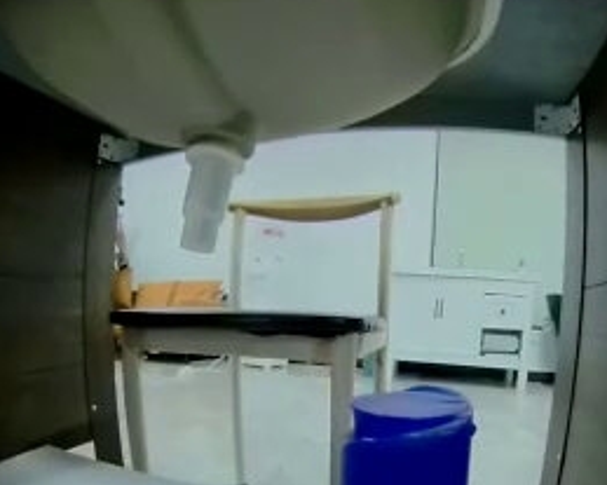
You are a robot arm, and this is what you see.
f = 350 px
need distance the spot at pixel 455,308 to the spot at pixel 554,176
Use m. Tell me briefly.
1.54 meters or so.
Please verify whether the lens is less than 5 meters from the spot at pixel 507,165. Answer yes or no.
Yes
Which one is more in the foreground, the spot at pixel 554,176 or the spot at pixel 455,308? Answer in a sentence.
That would be the spot at pixel 455,308.
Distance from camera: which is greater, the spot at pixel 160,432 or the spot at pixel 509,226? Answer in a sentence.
It's the spot at pixel 509,226.
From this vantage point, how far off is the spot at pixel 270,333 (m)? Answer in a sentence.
Its depth is about 0.39 meters.
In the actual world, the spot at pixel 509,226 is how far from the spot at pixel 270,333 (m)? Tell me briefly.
Close to 2.81 meters.
